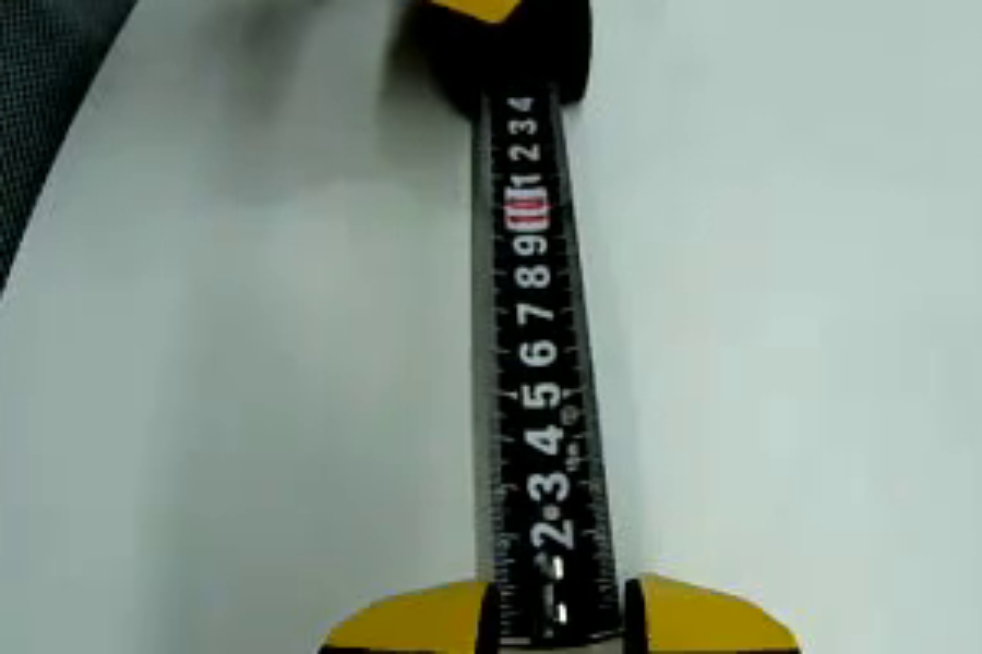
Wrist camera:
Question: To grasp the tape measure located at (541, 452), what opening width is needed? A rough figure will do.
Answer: 2 centimeters.

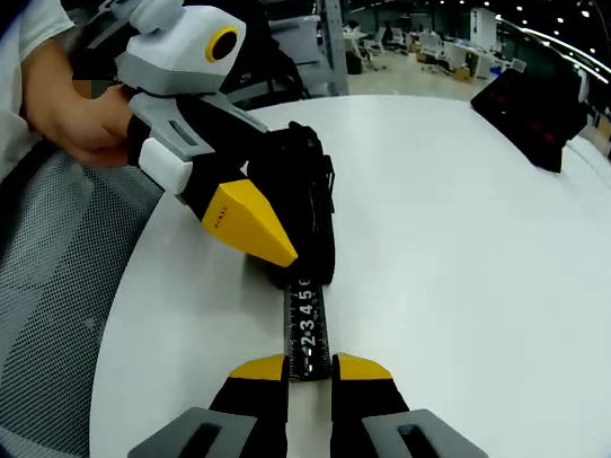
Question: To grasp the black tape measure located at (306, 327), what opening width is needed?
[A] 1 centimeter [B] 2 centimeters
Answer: [B] 2 centimeters

